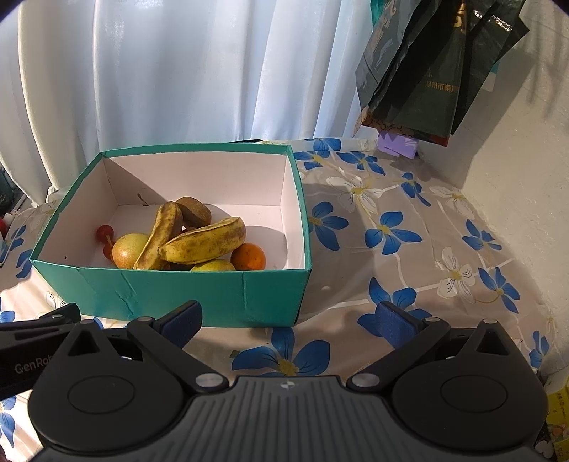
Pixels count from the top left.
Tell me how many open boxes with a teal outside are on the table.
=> One
Now determine: the flowered cloth seen at column 409, row 231 or the spot seen at column 128, row 248, which is farther from the camera?
=> flowered cloth
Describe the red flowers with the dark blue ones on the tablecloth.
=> There are no red flowers on the tablecloth; its flowers are blue and white.
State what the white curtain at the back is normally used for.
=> Covering a window or blocking light
